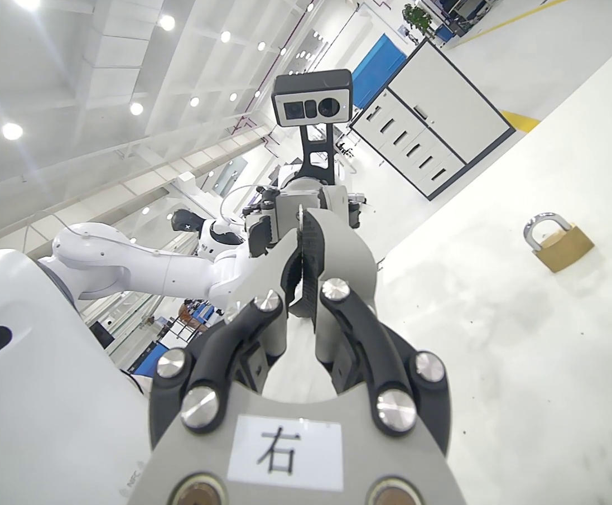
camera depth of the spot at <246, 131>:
593.3 centimeters
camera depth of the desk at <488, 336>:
29.6 centimeters
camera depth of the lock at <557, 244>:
25.5 centimeters
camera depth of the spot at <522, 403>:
23.1 centimeters
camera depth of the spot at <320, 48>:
534.1 centimeters
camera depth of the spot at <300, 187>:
25.6 centimeters
